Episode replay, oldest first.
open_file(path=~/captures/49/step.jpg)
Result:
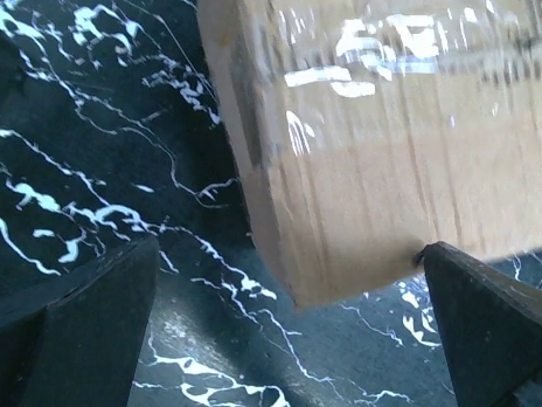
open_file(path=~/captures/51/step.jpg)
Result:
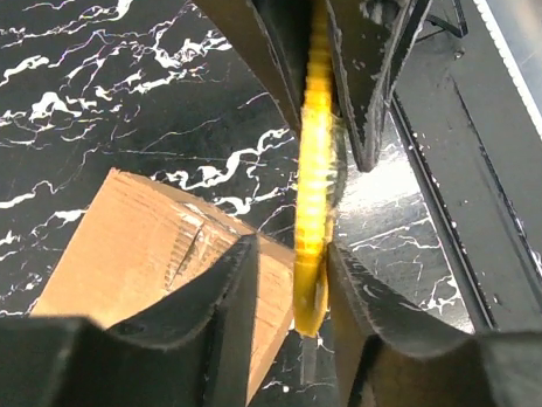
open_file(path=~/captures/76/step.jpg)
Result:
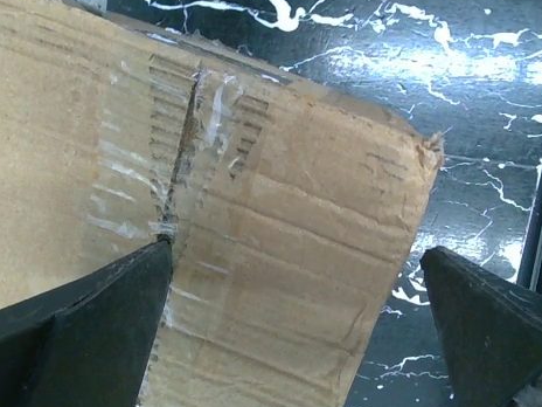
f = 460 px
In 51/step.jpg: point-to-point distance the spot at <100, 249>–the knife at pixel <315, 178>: 214 millimetres
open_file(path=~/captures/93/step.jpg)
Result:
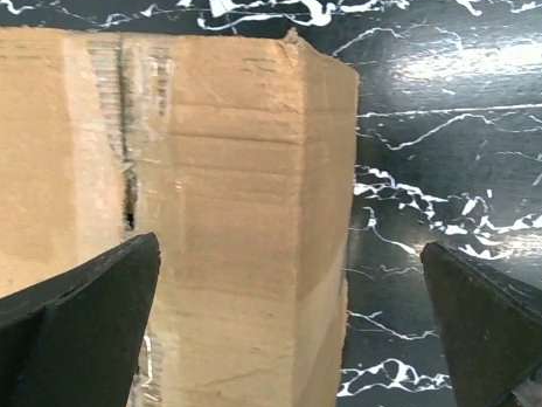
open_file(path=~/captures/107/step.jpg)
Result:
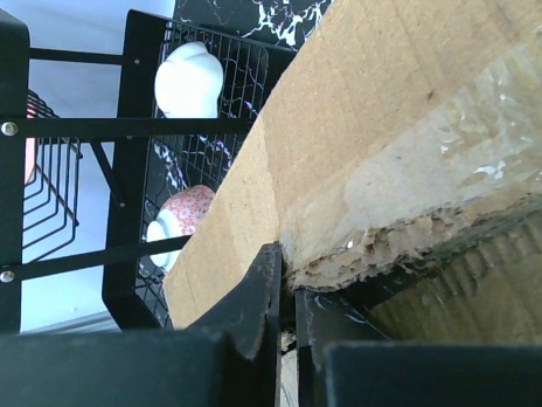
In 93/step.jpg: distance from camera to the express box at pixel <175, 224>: 188 millimetres
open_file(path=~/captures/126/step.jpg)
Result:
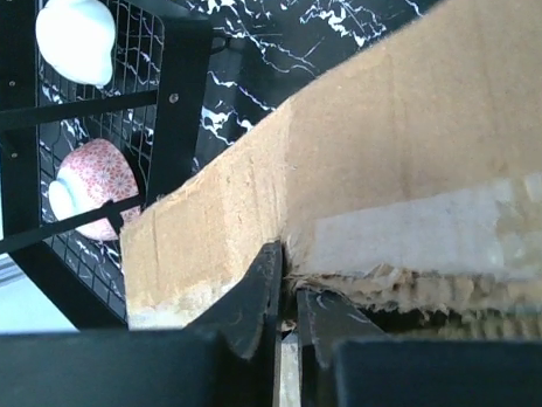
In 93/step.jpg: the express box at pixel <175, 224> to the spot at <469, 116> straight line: 226 millimetres
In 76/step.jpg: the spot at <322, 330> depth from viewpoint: 141 millimetres
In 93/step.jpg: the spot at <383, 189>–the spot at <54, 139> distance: 225 millimetres
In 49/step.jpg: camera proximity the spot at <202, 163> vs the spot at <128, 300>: the spot at <128, 300>
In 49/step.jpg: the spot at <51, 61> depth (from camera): 302 millimetres
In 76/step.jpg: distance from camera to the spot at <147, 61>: 121 millimetres
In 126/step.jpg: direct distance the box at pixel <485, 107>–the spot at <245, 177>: 85 millimetres
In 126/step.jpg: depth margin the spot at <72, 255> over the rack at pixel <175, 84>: 320 millimetres
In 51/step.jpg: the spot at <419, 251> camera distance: 455 millimetres
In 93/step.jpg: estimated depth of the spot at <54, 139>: 196 millimetres
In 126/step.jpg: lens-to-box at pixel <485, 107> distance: 86 millimetres
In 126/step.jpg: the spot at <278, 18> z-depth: 348 millimetres
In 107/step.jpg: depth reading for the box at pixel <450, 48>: 83 millimetres
